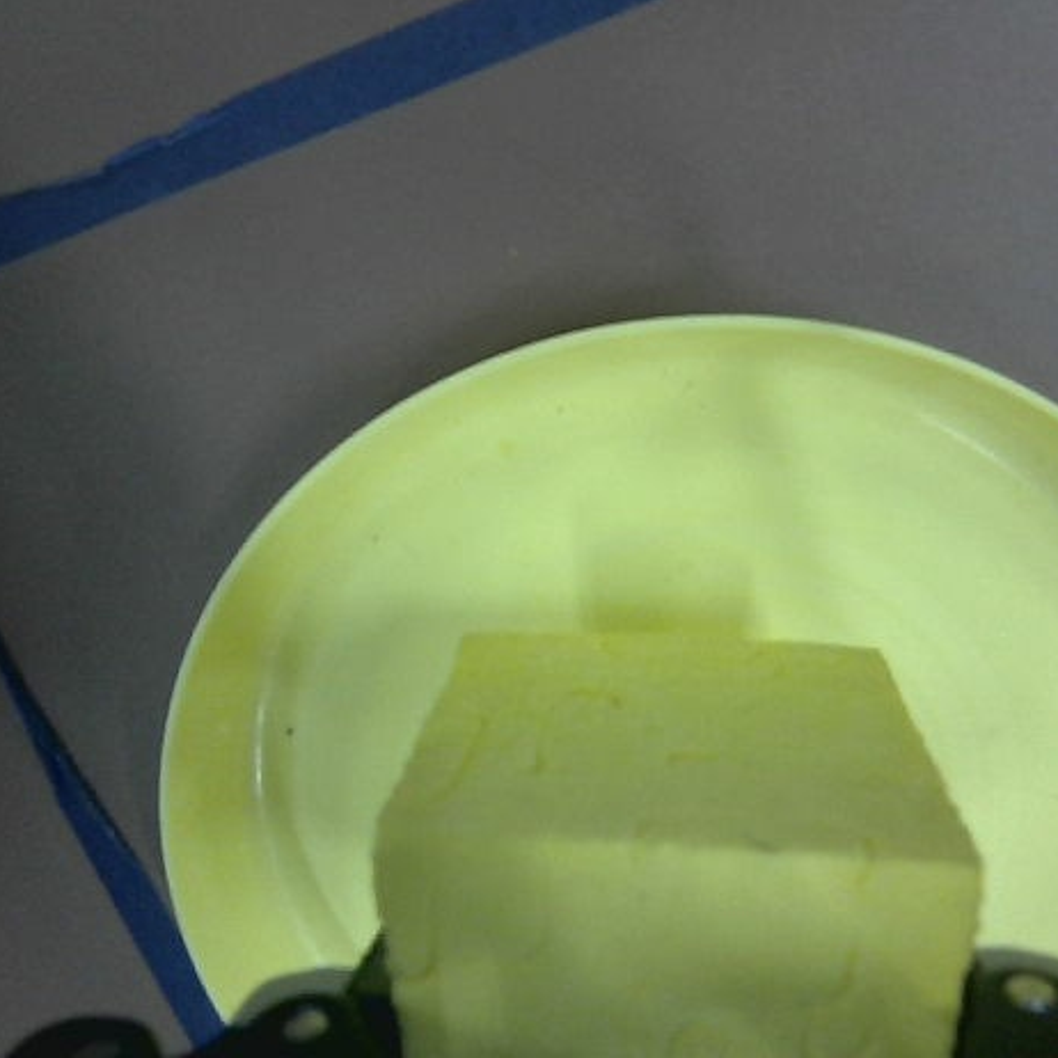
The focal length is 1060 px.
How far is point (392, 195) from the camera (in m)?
0.182
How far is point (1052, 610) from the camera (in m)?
0.189
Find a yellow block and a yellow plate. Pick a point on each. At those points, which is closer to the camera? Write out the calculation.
Yellow block: at (674, 864), depth ≈ 11.1 cm
Yellow plate: at (871, 472), depth ≈ 18.4 cm
Depths: 11.1 < 18.4
Closer to the camera: yellow block
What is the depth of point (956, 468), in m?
0.183
